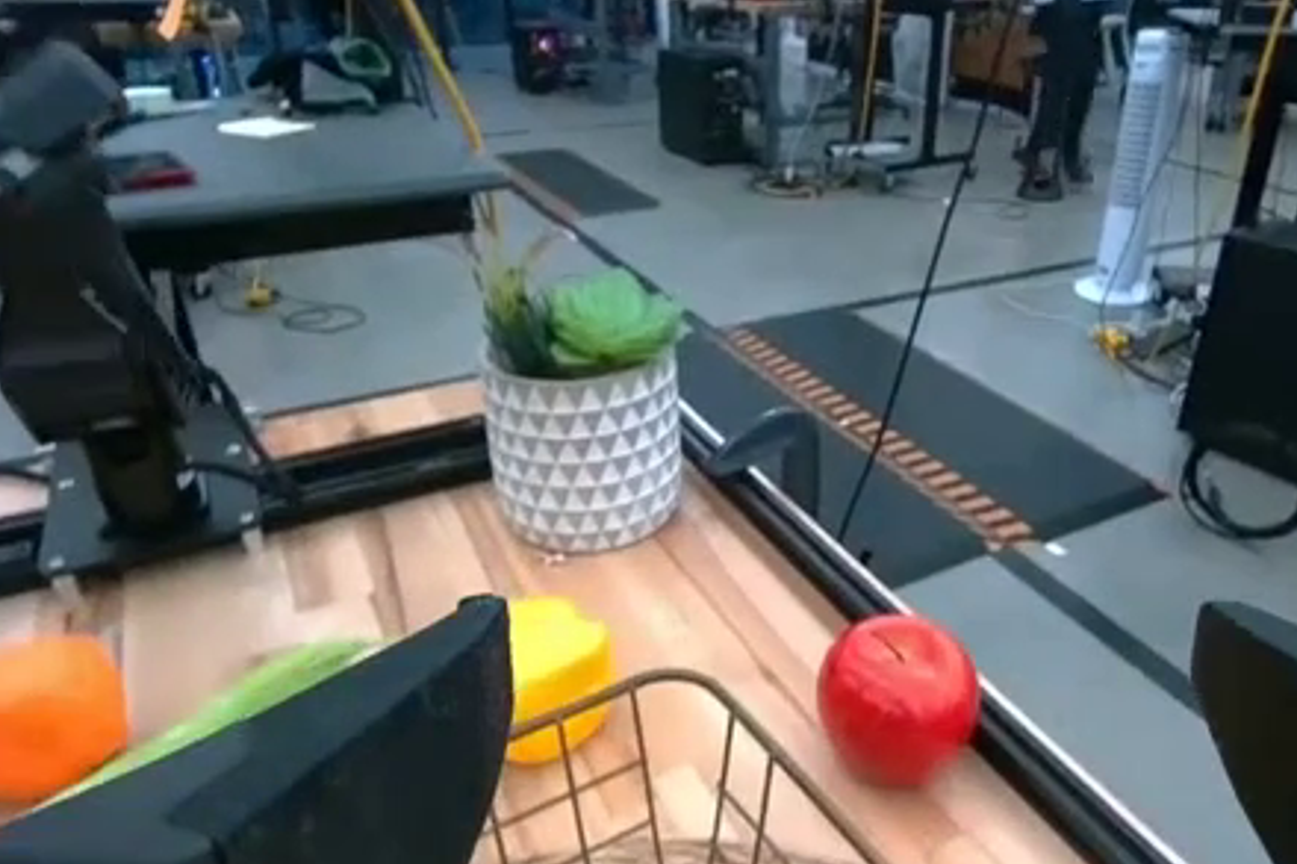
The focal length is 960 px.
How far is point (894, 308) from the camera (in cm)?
334.0
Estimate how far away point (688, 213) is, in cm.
434.0
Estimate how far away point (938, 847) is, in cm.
44.3
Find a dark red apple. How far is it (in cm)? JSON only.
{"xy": [900, 691], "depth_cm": 45.0}
